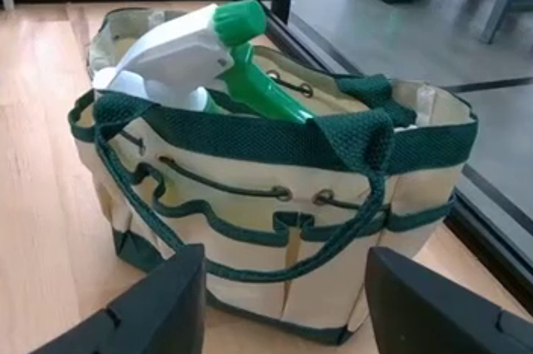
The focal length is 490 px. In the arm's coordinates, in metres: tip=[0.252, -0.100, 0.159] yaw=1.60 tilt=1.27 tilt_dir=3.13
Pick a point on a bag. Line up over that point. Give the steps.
Bag: at (289, 194)
Going straight down, the gripper lands: below the image
Error right in the image ≈ 0.015 m
Error up in the image ≈ 0.102 m
Image right, in the arm's axes = (cos(yaw), sin(yaw)) = (cos(1.60), sin(1.60)) = (-0.029, 1.000)
Image up, in the arm's axes = (-sin(yaw), cos(yaw)) = (-1.000, -0.029)
Move = error right · image right + error up · image up = 0.015 · (-0.029, 1.000) + 0.102 · (-1.000, -0.029) = (-0.102, 0.012) m
Target = tip + move = (0.252, -0.100) + (-0.102, 0.012) = (0.150, -0.088) m
Length of the move = √((-0.102)² + 0.012²) = 0.103 m
Already lined up (within 0.02 m)? 0.103 ≥ 0.02, so no
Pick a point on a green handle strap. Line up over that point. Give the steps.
Green handle strap: at (358, 133)
Going straight down, the gripper lands: below the image
Error right in the image ≈ 0.037 m
Error up in the image ≈ 0.098 m
Image right, in the arm's axes = (cos(yaw), sin(yaw)) = (cos(1.60), sin(1.60)) = (-0.029, 1.000)
Image up, in the arm's axes = (-sin(yaw), cos(yaw)) = (-1.000, -0.029)
Move = error right · image right + error up · image up = 0.037 · (-0.029, 1.000) + 0.098 · (-1.000, -0.029) = (-0.099, 0.034) m
Target = tip + move = (0.252, -0.100) + (-0.099, 0.034) = (0.153, -0.066) m
Length of the move = √((-0.099)² + 0.034²) = 0.105 m
Already lined up (within 0.02 m)? 0.105 ≥ 0.02, so no
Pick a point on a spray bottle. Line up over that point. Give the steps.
Spray bottle: at (193, 52)
Going straight down, the gripper lands: below the image
Error right in the image ≈ -0.035 m
Error up in the image ≈ 0.142 m
Image right, in the arm's axes = (cos(yaw), sin(yaw)) = (cos(1.60), sin(1.60)) = (-0.029, 1.000)
Image up, in the arm's axes = (-sin(yaw), cos(yaw)) = (-1.000, -0.029)
Move = error right · image right + error up · image up = -0.035 · (-0.029, 1.000) + 0.142 · (-1.000, -0.029) = (-0.141, -0.039) m
Target = tip + move = (0.252, -0.100) + (-0.141, -0.039) = (0.111, -0.139) m
Length of the move = √((-0.141)² + (-0.039)²) = 0.146 m
Already lined up (within 0.02 m)? 0.146 ≥ 0.02, so no
